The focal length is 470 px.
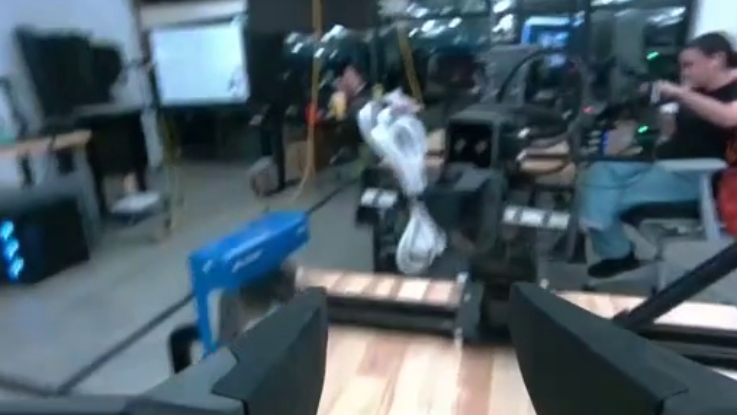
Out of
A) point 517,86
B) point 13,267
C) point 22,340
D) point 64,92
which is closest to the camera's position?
point 517,86

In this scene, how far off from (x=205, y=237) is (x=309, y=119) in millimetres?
1349

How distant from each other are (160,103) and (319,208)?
207.6 centimetres

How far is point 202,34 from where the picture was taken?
4.456 meters

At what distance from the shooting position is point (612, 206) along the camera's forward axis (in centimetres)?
198.8

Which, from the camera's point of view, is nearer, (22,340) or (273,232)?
(273,232)

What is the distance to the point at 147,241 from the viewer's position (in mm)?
3484

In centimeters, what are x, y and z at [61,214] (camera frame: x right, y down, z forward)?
(-189.2, 4.2, 290.1)

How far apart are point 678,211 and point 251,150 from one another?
3.967 m

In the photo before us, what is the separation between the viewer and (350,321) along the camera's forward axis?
724mm

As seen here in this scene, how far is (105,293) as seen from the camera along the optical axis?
2690 mm

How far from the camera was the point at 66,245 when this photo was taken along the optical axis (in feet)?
9.707

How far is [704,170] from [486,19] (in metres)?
2.579

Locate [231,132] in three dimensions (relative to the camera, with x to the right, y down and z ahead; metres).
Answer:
(-1.439, -0.782, 4.985)

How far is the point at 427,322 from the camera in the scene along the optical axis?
0.699 metres

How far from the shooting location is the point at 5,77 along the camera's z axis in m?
3.437

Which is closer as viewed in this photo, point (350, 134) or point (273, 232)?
point (273, 232)

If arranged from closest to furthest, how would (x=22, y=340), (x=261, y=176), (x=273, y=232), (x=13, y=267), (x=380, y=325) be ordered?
(x=273, y=232)
(x=380, y=325)
(x=22, y=340)
(x=13, y=267)
(x=261, y=176)

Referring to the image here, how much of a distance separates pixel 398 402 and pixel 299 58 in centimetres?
404.5

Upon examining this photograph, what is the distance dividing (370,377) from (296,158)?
3933 mm

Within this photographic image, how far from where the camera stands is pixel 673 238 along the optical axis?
6.699ft

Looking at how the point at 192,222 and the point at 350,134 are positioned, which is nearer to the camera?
the point at 192,222

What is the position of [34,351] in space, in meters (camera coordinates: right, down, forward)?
(-1.539, 0.665, 2.140)
